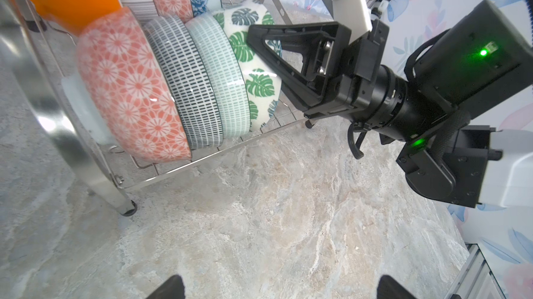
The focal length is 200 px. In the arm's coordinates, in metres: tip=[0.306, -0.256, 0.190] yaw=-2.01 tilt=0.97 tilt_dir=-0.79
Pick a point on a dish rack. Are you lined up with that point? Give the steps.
Dish rack: at (87, 152)
Going straight down, the gripper lands at: (213, 274)
Offset right in the image ~ -0.104 m
Offset up in the image ~ 0.067 m
Image right, in the arm's axes = (cos(yaw), sin(yaw)) = (cos(-2.01), sin(-2.01)) = (-0.425, -0.905)
Image up, in the arm's axes = (-sin(yaw), cos(yaw)) = (0.905, -0.425)
Move = offset right * image right + offset up * image up = -0.104 * (-0.425, -0.905) + 0.067 * (0.905, -0.425) = (0.105, 0.066) m
Goal = tip + move = (0.306, -0.256) + (0.105, 0.066) = (0.411, -0.190) m
Distance to move = sqrt(0.105**2 + 0.066**2) = 0.124 m
Lined up (within 0.02 m)? 0.124 >= 0.02, so no
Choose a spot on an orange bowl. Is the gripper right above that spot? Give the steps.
Orange bowl: at (69, 5)
Going straight down, the gripper lands at: (213, 274)
Offset right in the image ~ -0.152 m
Offset up in the image ~ 0.182 m
Image right, in the arm's axes = (cos(yaw), sin(yaw)) = (cos(-2.01), sin(-2.01)) = (-0.425, -0.905)
Image up, in the arm's axes = (-sin(yaw), cos(yaw)) = (0.905, -0.425)
Move = offset right * image right + offset up * image up = -0.152 * (-0.425, -0.905) + 0.182 * (0.905, -0.425) = (0.229, 0.060) m
Goal = tip + move = (0.306, -0.256) + (0.229, 0.060) = (0.535, -0.196) m
Distance to move = sqrt(0.229**2 + 0.060**2) = 0.237 m
Lined up (within 0.02 m)? 0.237 >= 0.02, so no
